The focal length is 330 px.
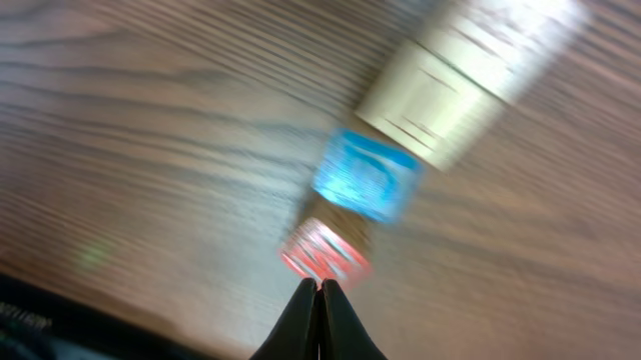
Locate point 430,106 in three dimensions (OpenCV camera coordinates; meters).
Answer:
(0.037, -0.024, 0.106)

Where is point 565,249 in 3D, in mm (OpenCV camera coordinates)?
(119, 34, 155)

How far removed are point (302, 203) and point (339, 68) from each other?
69 millimetres

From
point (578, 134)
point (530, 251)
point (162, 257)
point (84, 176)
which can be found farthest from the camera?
point (162, 257)

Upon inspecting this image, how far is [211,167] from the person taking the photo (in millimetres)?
166

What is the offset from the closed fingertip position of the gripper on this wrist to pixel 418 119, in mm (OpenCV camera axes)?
(34, -55, 14)

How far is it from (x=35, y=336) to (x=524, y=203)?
314mm

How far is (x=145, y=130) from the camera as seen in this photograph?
0.532 feet

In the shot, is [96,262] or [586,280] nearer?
[586,280]

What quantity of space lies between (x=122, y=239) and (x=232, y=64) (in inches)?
5.36

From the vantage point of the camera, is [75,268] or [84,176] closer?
[84,176]

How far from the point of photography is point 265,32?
0.13 m

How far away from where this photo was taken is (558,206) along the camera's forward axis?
14.6cm

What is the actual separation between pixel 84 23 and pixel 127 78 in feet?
0.09

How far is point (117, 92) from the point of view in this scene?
15.5 cm

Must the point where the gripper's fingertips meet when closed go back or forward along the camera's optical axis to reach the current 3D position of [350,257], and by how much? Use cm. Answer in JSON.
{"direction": "forward", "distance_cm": 4.5}

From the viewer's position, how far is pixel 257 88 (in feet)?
0.47

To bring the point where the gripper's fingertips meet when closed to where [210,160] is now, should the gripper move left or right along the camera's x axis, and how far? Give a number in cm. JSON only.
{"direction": "left", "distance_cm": 5.4}

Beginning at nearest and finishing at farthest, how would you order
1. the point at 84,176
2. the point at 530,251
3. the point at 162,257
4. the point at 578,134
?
1. the point at 578,134
2. the point at 530,251
3. the point at 84,176
4. the point at 162,257

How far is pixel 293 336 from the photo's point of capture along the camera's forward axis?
62mm

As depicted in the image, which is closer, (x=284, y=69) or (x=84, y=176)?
(x=284, y=69)

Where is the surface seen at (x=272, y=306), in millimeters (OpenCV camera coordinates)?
(-29, 82, 207)

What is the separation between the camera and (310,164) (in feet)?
0.51

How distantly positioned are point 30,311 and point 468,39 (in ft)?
1.02

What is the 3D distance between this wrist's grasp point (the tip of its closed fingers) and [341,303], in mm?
22

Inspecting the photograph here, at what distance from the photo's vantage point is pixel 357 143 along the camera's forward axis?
116 millimetres

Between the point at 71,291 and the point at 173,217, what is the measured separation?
0.12 meters
